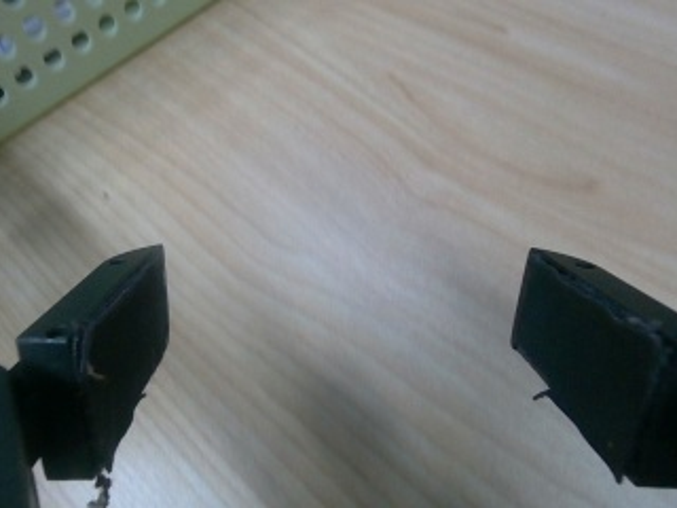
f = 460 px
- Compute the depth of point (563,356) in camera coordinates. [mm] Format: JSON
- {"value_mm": 88}
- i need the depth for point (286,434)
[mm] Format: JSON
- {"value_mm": 141}
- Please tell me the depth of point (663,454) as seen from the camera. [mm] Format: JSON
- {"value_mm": 73}
